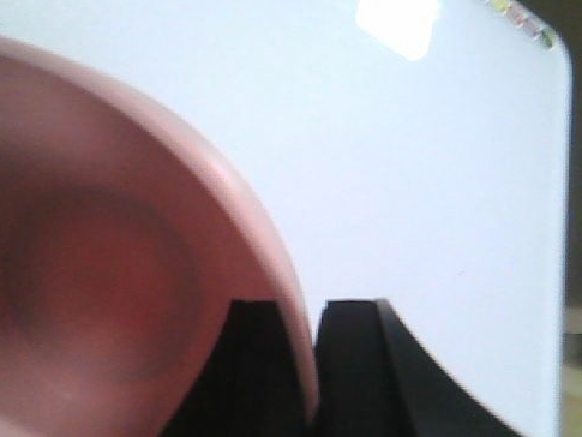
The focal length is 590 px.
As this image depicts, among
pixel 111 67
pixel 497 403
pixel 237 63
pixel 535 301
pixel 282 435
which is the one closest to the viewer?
pixel 282 435

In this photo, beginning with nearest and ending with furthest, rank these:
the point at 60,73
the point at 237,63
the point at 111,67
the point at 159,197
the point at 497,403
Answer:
the point at 60,73
the point at 159,197
the point at 111,67
the point at 237,63
the point at 497,403

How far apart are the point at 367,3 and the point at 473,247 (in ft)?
0.82

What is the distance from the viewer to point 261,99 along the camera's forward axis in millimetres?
459

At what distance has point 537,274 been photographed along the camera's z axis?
60.3cm

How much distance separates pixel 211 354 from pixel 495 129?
57.1 centimetres

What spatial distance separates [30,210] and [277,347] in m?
0.09

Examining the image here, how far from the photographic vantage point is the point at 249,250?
147 millimetres

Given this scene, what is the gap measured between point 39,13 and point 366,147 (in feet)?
0.89

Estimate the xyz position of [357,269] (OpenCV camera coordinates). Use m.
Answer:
(0.054, 0.041, 0.484)

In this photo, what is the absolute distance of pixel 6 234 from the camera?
15.3cm

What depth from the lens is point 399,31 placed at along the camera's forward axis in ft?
1.82

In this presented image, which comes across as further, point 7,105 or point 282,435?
point 7,105

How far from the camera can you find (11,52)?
0.12 m

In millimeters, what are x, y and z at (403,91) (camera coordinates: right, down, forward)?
(105, -118, 545)

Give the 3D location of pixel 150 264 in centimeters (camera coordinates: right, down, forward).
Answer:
(-3.6, 1.2, 15.5)

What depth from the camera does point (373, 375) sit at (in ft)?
0.29

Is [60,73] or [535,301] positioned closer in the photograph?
[60,73]

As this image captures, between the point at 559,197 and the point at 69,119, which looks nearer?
the point at 69,119

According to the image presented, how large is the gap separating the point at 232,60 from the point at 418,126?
0.20m

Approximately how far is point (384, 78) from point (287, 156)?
0.453ft

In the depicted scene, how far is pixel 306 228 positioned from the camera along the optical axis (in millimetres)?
464

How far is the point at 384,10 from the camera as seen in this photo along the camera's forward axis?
1.801 ft
